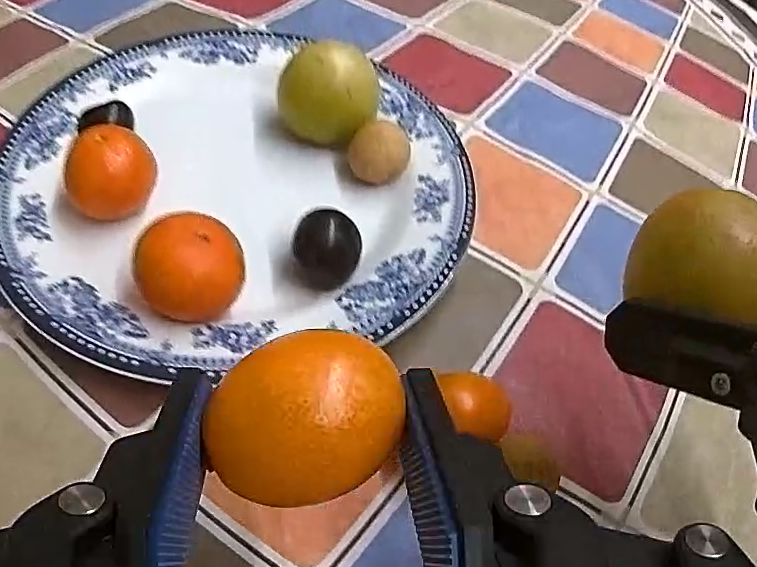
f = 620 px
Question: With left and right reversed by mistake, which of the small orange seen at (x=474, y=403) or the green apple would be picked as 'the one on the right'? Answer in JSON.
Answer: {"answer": "the green apple"}

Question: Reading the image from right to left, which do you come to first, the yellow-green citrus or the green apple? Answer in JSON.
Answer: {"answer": "the yellow-green citrus"}

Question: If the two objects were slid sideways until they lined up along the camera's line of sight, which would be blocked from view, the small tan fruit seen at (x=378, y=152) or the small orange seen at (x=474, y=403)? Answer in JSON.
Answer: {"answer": "the small tan fruit"}

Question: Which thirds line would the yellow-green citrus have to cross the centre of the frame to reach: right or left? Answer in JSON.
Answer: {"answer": "left"}

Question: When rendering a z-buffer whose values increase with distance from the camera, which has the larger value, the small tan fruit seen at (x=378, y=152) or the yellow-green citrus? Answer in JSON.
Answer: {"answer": "the small tan fruit"}

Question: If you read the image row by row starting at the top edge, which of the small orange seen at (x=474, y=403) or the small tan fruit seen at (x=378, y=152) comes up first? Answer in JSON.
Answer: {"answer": "the small tan fruit"}

